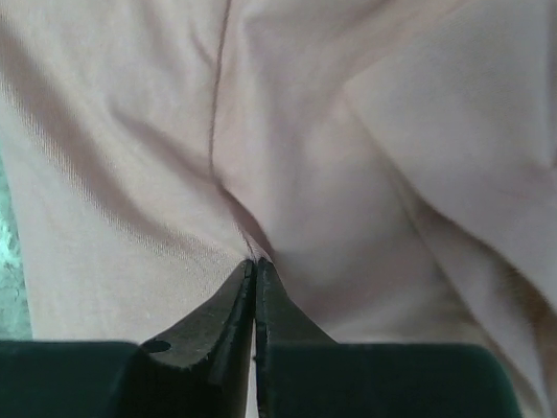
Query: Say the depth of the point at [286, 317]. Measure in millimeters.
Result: 93 mm
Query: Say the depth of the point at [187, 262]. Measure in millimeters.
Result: 163 mm
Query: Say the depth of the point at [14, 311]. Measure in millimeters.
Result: 190 mm
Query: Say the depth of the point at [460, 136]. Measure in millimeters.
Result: 127 mm
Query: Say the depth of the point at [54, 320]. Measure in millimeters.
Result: 186 mm
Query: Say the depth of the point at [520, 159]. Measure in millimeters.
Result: 127 mm
